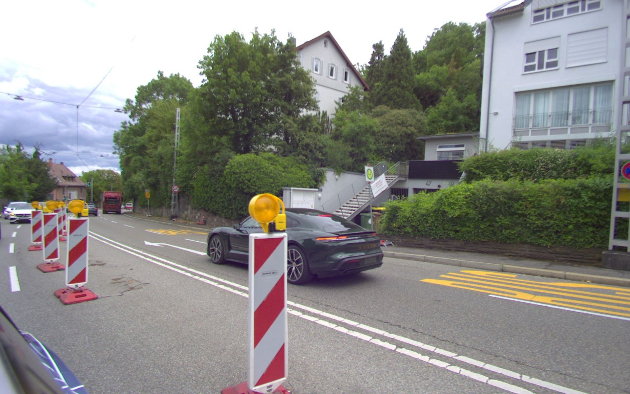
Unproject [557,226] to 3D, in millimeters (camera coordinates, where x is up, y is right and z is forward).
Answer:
(-771, 6539, 8638)

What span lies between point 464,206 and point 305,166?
11197 millimetres

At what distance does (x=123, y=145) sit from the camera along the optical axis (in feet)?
158

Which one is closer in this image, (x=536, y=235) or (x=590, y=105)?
(x=536, y=235)

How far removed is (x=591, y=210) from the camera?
808 cm

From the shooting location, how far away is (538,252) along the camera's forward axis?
8.85 metres

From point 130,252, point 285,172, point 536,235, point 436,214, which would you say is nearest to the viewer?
point 536,235

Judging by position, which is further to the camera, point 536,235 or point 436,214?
point 436,214

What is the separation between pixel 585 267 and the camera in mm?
7569

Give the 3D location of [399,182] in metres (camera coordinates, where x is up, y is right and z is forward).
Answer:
(0.90, 6.06, 22.21)

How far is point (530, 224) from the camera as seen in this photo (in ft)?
29.8

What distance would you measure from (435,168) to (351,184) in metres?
5.38

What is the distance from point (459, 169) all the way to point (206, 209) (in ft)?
54.8

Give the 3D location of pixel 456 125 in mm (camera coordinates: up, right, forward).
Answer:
(6689, 14414, 32184)

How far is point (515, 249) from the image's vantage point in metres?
9.23

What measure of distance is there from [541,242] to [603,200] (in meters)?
1.68

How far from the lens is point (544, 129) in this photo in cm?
1884

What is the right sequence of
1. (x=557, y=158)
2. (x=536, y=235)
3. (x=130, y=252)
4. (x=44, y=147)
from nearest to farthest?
(x=536, y=235) < (x=130, y=252) < (x=557, y=158) < (x=44, y=147)

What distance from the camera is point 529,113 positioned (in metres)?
19.4

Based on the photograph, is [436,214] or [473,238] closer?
[473,238]

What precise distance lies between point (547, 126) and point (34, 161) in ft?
249

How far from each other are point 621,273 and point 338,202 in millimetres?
14769

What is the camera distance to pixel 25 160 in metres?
60.0
